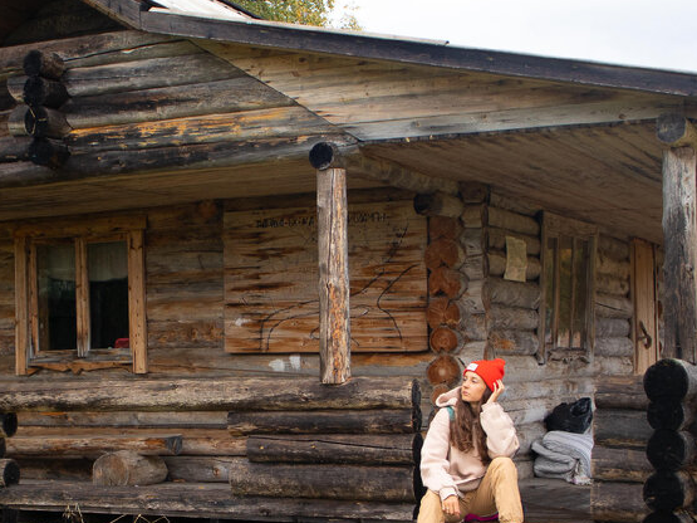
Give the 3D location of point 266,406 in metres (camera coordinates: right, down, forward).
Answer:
(-0.59, 1.04, 8.40)

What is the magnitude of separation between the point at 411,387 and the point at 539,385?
4.04 meters

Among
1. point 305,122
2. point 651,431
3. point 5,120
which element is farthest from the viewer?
point 5,120

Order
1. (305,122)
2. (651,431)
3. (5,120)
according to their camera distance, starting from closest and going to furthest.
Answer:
1. (651,431)
2. (305,122)
3. (5,120)

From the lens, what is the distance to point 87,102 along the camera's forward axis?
359 inches

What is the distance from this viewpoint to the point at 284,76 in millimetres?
8539

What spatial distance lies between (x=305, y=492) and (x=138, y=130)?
9.85 feet

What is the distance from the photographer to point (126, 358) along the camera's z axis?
11418mm

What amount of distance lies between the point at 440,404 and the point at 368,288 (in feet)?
9.19

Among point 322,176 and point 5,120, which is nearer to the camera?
point 322,176

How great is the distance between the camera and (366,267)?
34.1 ft

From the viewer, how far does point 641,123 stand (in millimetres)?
7611

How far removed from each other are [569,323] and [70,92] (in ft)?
20.3

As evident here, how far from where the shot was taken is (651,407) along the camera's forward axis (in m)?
7.03

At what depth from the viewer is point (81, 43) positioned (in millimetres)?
9091

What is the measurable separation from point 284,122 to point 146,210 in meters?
3.22

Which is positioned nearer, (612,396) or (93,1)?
(612,396)

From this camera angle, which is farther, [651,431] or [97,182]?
[97,182]

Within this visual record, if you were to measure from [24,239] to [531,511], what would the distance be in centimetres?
615

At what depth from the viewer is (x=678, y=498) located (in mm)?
7037

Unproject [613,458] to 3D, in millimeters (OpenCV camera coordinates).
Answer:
(1577, 1181, 7283)

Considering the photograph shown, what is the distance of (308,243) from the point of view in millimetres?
10619

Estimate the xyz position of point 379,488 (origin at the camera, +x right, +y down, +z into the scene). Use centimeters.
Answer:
(21, 154, 806)
